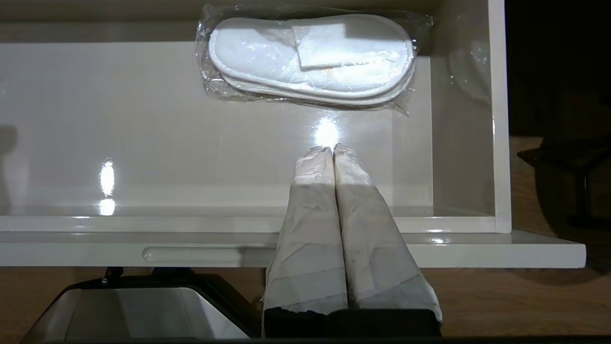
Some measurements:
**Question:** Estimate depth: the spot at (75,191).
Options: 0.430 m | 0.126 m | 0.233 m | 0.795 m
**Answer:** 0.430 m

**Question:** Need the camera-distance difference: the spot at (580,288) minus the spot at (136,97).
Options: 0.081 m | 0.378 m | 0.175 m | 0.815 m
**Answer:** 0.378 m

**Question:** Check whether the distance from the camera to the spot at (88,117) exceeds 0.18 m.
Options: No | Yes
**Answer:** Yes

